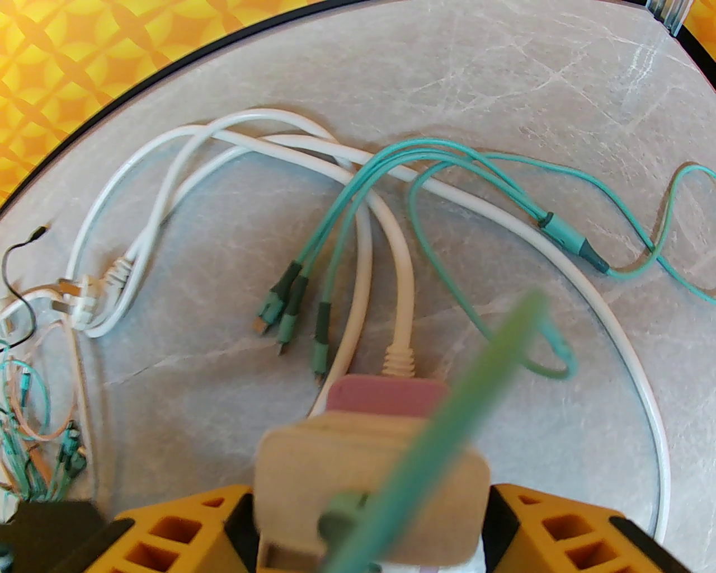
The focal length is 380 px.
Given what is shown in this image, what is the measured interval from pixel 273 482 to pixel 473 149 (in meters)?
0.17

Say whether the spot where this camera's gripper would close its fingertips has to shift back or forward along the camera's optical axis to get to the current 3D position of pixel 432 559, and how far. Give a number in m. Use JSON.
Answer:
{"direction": "back", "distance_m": 0.020}

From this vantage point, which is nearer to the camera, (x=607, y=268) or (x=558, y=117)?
(x=607, y=268)

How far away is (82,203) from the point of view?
231 millimetres

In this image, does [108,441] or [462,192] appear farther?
[108,441]

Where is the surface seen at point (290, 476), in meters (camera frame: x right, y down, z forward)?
(-0.016, 0.038, 0.077)

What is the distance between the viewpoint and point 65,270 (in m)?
0.22

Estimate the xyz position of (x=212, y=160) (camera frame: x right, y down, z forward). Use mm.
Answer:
(-89, -89, 200)

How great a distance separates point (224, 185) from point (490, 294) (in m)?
0.16

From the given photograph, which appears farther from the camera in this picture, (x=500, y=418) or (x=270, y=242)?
(x=270, y=242)

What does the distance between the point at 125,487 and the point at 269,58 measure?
30.9cm

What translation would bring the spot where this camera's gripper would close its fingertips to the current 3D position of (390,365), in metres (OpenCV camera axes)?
(0.010, -0.026, 0.061)

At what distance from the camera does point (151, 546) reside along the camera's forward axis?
5.6 centimetres

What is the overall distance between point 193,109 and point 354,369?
0.703ft

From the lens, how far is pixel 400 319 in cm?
16.2

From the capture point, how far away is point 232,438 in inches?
6.82

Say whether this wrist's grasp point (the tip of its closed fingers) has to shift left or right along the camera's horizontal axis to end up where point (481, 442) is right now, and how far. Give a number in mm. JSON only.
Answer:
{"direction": "right", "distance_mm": 52}

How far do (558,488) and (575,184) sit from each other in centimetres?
15.2

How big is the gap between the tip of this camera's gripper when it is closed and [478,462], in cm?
3.3

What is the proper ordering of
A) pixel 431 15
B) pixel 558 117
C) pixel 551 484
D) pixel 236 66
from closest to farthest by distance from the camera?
pixel 551 484 → pixel 558 117 → pixel 431 15 → pixel 236 66

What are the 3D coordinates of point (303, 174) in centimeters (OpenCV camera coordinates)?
(-3.0, -7.2, 19.1)

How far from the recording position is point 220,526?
65mm

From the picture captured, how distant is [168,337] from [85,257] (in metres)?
0.11

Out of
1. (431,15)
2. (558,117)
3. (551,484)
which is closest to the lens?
(551,484)

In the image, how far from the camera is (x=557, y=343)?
15.3 centimetres

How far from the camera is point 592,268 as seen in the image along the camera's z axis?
0.15 m

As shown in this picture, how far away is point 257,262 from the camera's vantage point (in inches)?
7.36
